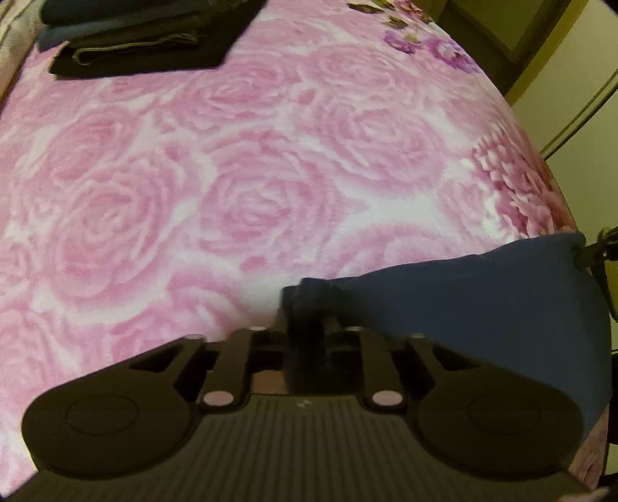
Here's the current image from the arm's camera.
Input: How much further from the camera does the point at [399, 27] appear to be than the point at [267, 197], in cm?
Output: 11.1 cm
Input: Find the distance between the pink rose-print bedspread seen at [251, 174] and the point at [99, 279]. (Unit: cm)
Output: 13.1 cm
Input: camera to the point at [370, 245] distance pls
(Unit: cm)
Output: 18.6 cm
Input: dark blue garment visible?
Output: yes
